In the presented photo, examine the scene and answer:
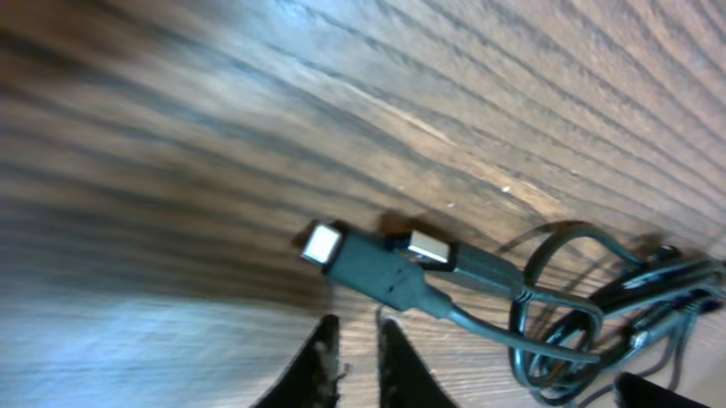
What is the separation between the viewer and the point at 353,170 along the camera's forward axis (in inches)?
3.16

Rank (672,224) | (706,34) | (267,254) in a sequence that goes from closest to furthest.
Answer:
1. (267,254)
2. (706,34)
3. (672,224)

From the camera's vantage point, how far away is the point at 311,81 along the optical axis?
66 mm

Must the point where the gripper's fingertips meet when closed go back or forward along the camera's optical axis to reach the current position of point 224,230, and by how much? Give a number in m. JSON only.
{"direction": "back", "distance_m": 0.021}

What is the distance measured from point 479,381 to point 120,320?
162mm

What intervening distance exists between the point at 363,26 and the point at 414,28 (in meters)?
0.01

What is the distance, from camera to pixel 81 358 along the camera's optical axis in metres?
0.08

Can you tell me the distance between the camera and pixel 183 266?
2.95 inches

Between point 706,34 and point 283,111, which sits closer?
point 283,111

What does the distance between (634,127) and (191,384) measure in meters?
0.15

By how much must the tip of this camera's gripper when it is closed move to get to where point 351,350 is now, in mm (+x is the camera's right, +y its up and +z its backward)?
(-3, -13, -22)

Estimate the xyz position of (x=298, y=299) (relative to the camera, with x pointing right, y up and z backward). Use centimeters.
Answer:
(-1.7, -2.4, -9.5)

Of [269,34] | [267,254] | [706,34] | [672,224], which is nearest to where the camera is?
[269,34]

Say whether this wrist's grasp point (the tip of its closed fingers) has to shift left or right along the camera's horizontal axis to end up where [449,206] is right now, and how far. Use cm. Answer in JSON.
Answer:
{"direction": "right", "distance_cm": 2.4}

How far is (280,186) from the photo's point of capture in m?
0.07

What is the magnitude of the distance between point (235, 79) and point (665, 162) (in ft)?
0.53

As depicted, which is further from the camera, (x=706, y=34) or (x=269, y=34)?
(x=706, y=34)

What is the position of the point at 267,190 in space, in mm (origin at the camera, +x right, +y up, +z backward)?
(-20, 3, -74)

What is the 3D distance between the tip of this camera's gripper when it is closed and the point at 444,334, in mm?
55

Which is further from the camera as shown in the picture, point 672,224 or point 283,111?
point 672,224

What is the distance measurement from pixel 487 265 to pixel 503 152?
0.03 meters

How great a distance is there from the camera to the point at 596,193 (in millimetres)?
131

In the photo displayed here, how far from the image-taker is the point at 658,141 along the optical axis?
0.13 metres

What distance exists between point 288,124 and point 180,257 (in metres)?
0.04

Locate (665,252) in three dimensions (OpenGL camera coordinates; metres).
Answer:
(0.157, -0.025, -0.190)

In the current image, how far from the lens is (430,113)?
8.1 centimetres

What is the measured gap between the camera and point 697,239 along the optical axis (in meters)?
0.21
